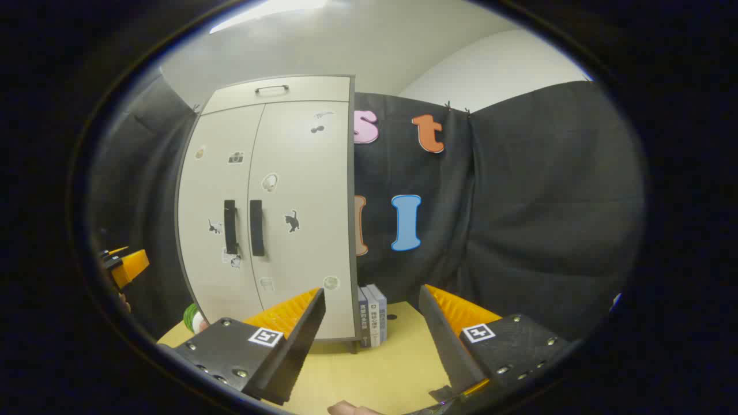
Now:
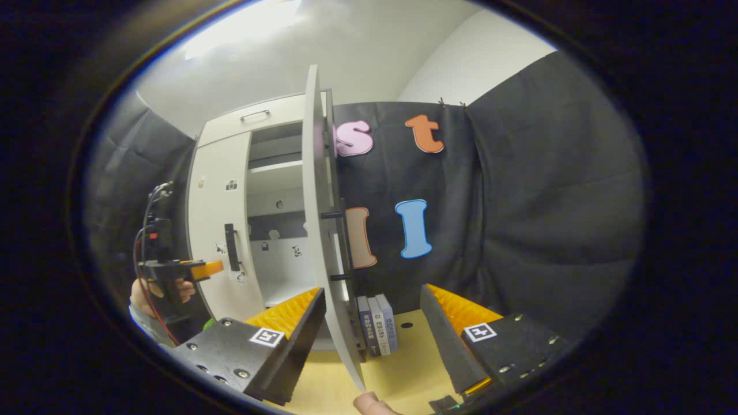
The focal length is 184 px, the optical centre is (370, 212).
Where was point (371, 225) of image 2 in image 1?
[367, 214]
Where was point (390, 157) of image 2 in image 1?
[393, 150]
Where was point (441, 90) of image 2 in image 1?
[449, 94]
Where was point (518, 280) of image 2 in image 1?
[493, 281]
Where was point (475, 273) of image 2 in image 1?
[456, 271]
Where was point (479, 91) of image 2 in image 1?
[487, 102]
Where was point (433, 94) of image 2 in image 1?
[439, 96]
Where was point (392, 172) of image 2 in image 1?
[393, 167]
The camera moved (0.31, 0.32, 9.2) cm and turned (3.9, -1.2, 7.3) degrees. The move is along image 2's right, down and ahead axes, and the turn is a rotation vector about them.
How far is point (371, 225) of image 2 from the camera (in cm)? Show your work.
Match in image 1: (367, 214)
Lens distortion: small
With the camera's turn undone = (367, 214) rotated by (-3.9, 1.2, -7.3) degrees = (372, 227)
Parallax in y = 227 − 225 = 2 px, too small to triangulate
Estimated depth ≈ 84.9 cm
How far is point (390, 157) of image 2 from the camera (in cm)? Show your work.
Match in image 1: (393, 150)
Lens distortion: too large to triangulate
Estimated depth ≈ 88.4 cm
